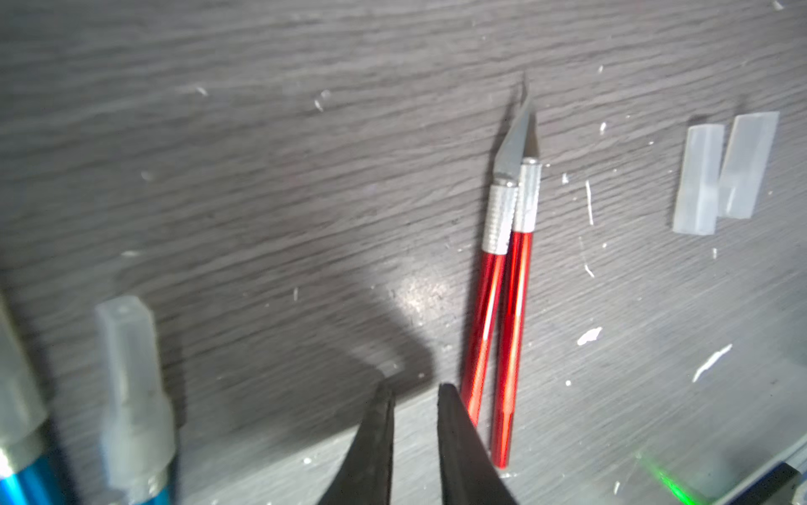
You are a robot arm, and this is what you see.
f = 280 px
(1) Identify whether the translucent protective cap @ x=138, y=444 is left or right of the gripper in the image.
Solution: left
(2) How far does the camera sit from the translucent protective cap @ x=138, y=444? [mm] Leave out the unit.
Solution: 65
